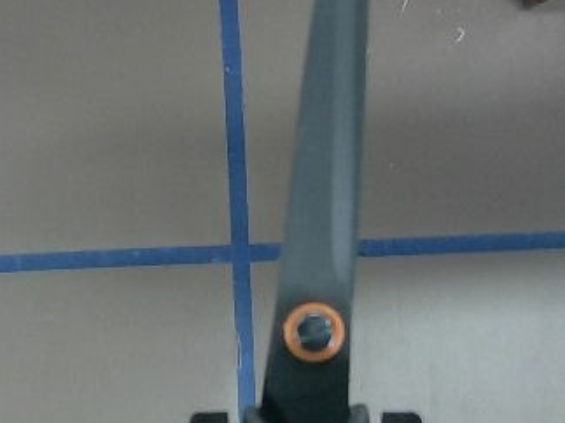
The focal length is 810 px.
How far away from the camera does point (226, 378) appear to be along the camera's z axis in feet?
1.484

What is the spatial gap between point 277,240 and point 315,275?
0.297 metres

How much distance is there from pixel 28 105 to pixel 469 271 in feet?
0.856

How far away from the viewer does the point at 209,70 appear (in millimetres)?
443

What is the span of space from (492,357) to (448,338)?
2.8 cm

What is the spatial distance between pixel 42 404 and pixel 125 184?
0.132 meters

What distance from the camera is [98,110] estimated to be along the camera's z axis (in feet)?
1.443

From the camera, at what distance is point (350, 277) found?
0.153 metres

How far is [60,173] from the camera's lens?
440 mm

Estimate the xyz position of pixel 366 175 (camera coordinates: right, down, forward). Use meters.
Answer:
(0.046, -0.020, 0.452)

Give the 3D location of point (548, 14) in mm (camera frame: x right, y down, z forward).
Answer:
(146, -108, 455)

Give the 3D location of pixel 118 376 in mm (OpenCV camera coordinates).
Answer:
(-92, 93, 448)

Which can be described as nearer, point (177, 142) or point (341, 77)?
point (341, 77)

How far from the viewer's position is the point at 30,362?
1.458 ft

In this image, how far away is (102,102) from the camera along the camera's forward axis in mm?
440

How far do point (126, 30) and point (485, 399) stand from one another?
0.288 metres

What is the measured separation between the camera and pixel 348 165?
0.155 meters

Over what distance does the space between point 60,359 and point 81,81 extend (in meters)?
0.155

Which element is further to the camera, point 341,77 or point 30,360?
point 30,360

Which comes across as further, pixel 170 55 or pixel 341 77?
pixel 170 55

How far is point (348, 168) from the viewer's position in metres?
0.155
